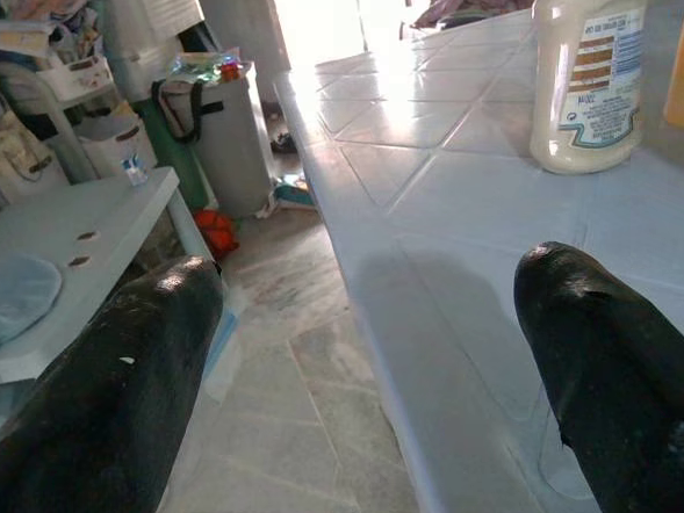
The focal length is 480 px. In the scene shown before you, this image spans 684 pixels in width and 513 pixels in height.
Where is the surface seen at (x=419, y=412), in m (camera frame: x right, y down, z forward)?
(0.027, 0.055, 0.166)

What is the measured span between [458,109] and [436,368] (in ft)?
0.98

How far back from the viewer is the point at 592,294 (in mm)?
76

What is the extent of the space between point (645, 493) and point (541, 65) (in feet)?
0.80

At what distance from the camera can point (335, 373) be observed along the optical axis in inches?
43.69

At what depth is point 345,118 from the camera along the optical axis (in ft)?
1.52

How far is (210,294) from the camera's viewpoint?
9.7cm

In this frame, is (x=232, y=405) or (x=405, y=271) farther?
(x=232, y=405)

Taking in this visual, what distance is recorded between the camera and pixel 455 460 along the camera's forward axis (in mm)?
150

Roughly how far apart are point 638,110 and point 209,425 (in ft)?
3.38

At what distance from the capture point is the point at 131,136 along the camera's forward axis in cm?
139.8

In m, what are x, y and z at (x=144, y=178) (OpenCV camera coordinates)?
(-0.488, -0.194, 1.152)

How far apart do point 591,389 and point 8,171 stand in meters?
1.51

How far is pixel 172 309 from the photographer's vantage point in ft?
0.26

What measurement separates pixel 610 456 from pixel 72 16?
157.7 cm

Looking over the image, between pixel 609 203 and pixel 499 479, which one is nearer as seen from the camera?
pixel 499 479

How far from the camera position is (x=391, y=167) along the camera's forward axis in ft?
1.13

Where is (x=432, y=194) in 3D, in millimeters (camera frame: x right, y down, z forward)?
(57, -39, 298)

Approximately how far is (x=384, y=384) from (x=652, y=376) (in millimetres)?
127

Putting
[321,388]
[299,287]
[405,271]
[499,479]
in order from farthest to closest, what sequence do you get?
[299,287], [321,388], [405,271], [499,479]

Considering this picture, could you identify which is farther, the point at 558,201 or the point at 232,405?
the point at 232,405

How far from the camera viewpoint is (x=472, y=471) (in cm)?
14.6

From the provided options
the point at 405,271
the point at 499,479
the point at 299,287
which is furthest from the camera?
the point at 299,287
